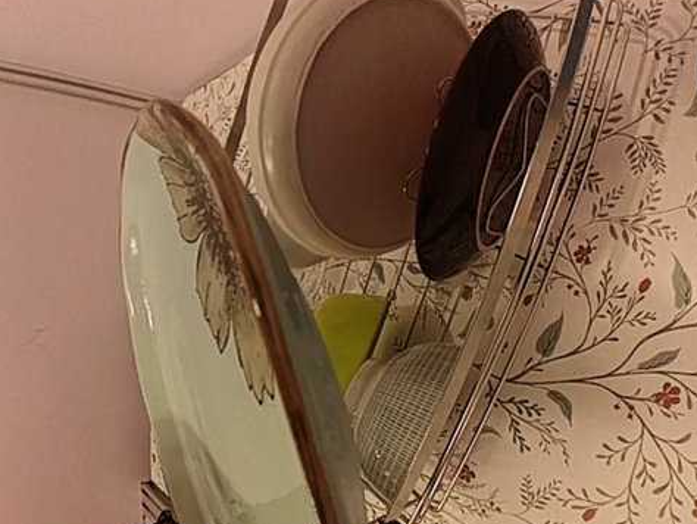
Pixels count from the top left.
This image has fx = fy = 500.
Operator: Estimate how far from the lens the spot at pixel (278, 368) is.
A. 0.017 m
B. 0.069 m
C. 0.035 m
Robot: B. 0.069 m
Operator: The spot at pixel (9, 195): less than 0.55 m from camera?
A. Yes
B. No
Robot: B. No
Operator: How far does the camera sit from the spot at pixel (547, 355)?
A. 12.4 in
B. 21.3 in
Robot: A. 12.4 in
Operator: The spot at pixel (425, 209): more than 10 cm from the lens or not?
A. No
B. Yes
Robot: B. Yes
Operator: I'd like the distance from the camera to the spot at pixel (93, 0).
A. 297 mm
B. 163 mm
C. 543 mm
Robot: C. 543 mm
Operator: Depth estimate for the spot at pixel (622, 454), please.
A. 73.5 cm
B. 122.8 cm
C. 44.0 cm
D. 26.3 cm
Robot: D. 26.3 cm
